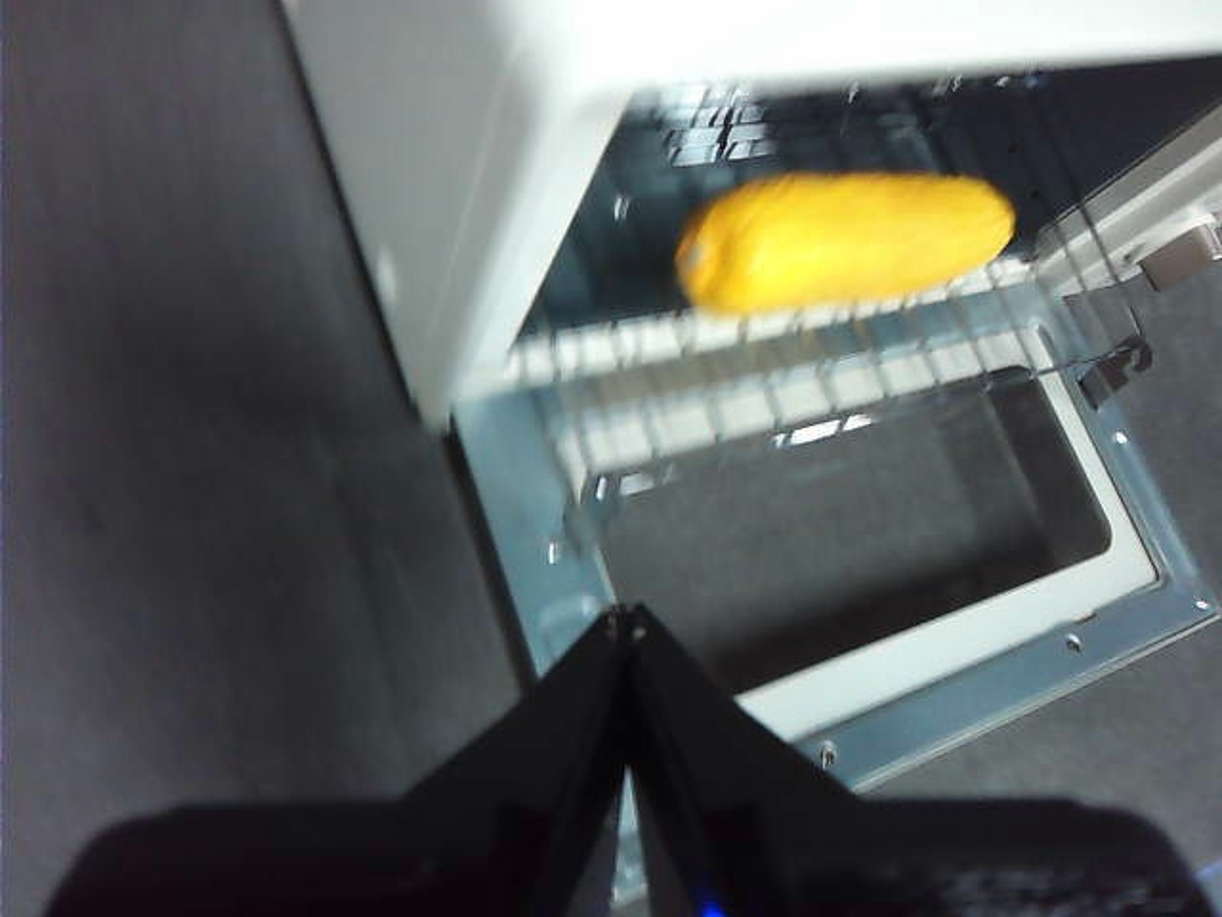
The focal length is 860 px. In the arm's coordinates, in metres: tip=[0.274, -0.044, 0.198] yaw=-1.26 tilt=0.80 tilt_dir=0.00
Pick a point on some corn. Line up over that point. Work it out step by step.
Corn: pixel (844, 243)
Where the gripper would land: (461, 758)
Error right in the picture ≈ 0.092 m
Error up in the picture ≈ 0.144 m
Picture right, in the arm's axes = (cos(yaw), sin(yaw)) = (cos(-1.26), sin(-1.26)) = (0.306, -0.952)
Picture up, in the arm's axes = (-sin(yaw), cos(yaw)) = (0.952, 0.306)
Move = error right × picture right + error up × picture up = 0.092 × (0.306, -0.952) + 0.144 × (0.952, 0.306) = (0.165, -0.044) m
Goal = tip + move = (0.274, -0.044) + (0.165, -0.044) = (0.439, -0.088) m
Distance to move = √(0.165² + (-0.044)²) = 0.171 m
Lined up to begin with (within 0.02 m)? 0.171 ≥ 0.02, so no
